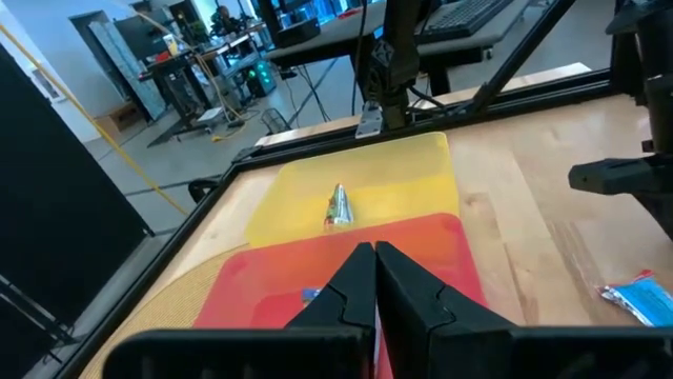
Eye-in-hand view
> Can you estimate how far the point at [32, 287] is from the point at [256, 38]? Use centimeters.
roughly 414.6 centimeters
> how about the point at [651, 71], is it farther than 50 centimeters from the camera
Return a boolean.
false
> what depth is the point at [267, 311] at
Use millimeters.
roughly 386 millimeters
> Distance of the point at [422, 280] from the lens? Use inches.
roughly 3.0 inches
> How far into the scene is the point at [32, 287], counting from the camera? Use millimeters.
roughly 1876 millimeters
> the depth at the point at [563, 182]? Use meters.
roughly 0.415 meters
